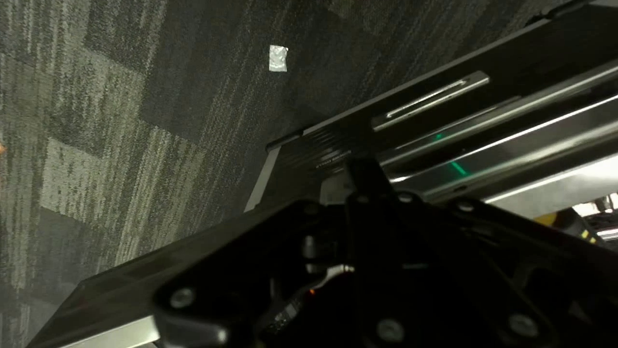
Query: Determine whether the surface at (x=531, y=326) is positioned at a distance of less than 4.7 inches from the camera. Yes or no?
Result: yes
